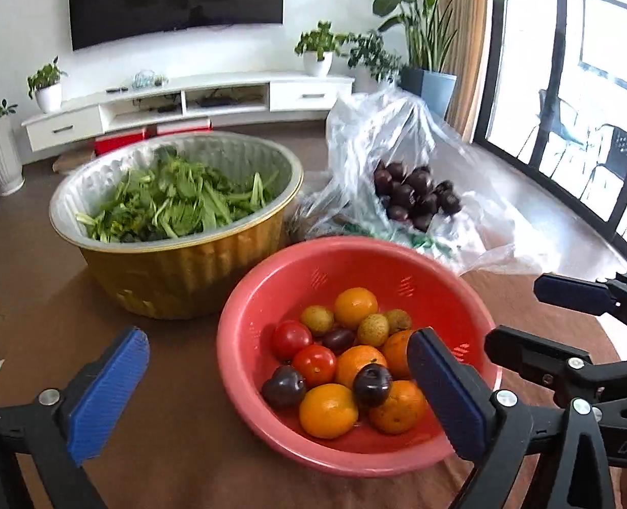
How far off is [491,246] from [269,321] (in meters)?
0.247

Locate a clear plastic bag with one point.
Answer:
(389,149)

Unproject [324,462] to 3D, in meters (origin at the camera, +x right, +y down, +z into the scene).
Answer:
(0.009, 0.103, 0.131)

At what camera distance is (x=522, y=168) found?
201.2cm

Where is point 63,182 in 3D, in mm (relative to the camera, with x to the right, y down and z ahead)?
(-250, -72, 237)

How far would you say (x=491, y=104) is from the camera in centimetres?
203.9

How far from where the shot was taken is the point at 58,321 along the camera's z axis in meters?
0.228

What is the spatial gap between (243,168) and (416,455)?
342 mm

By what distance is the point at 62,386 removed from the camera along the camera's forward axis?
0.594 ft

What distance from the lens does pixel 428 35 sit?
159.4cm

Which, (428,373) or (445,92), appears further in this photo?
(445,92)

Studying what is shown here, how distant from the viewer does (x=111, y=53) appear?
1340 millimetres

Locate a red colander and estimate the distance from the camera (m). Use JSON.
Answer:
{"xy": [267, 429], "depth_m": 0.143}

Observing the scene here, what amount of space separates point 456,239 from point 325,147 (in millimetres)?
1565

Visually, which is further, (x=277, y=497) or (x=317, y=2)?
(x=317, y=2)

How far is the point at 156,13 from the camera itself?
4.184 ft

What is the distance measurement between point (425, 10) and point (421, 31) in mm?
158

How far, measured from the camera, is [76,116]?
1.264 m

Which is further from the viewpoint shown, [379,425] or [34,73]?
[34,73]
